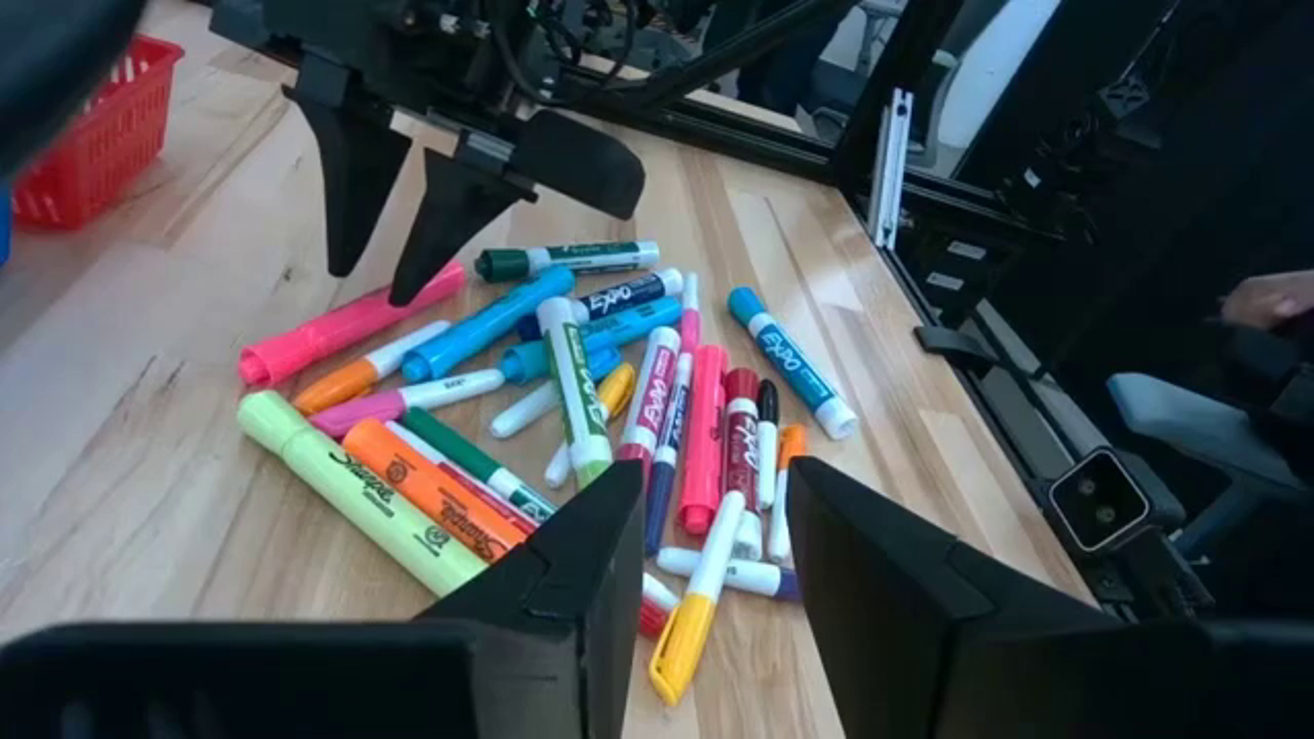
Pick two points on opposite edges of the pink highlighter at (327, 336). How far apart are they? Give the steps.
True size ≈ 11.8 cm
Edge pixels: (239, 376), (464, 277)
Size in the image = √((464 - 239)² + (376 - 277)²) = 246 px
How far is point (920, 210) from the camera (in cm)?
69.8
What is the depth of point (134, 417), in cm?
24.3
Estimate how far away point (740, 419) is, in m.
0.330
